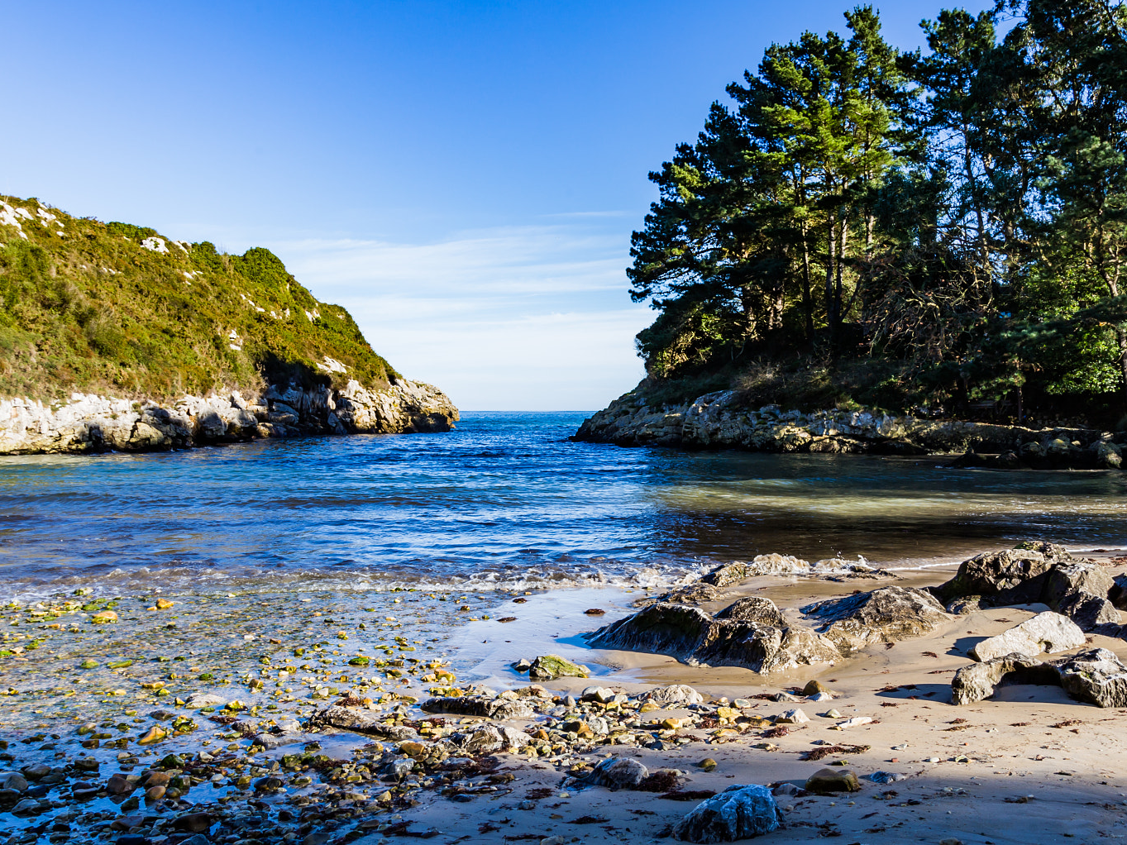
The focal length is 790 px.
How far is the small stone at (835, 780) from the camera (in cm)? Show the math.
Opposite edges: (803, 788), (860, 783)
Real span ≈ 25.9 cm
Span in pixels = √((860 − 803)² + (788 − 783)²) = 57 px
Distance from the camera = focal length × real span / span in pixels = 790 × 25.9 / 57 = 359.0 cm
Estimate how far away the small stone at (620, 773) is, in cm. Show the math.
Opposite edges: (592, 776), (648, 770)
Real span ≈ 28.3 cm
Span in pixels = √((648 − 592)² + (776 − 770)²) = 56 px
Distance from the camera = focal length × real span / span in pixels = 790 × 28.3 / 56 = 399.2 cm
